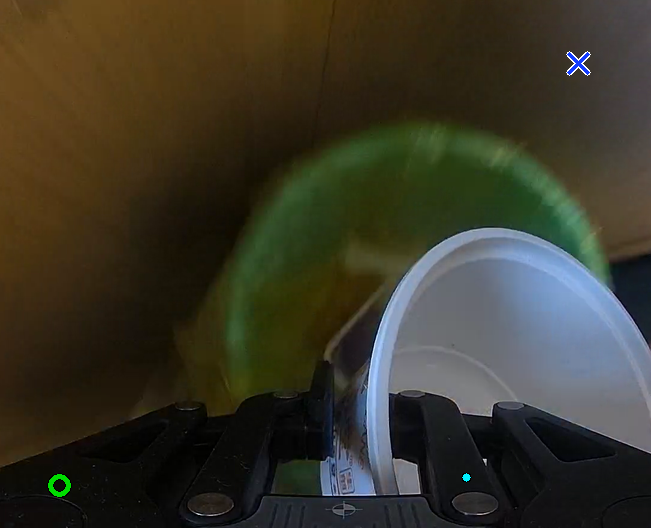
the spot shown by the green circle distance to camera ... 2.3 inches
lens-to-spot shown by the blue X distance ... 8.1 inches
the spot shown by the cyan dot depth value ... 2.7 inches
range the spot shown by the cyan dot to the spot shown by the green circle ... 2.7 inches
